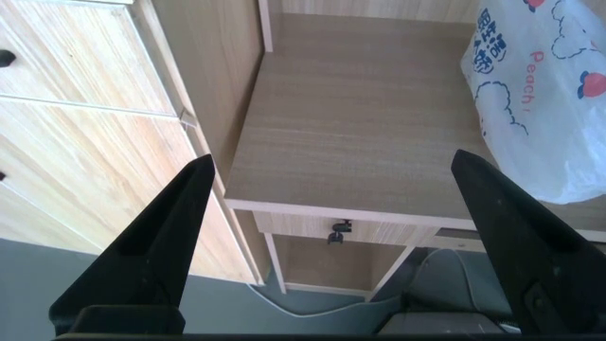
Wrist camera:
does the spot at column 553, row 316 exceed 140 mm in distance from the camera
(yes/no)
=> no
does the spot at column 535, row 80 exceed 700 mm in distance from the camera
(yes/no)
=> no
does the spot at column 546, row 40 exceed 570 mm in distance from the camera
(yes/no)
=> no
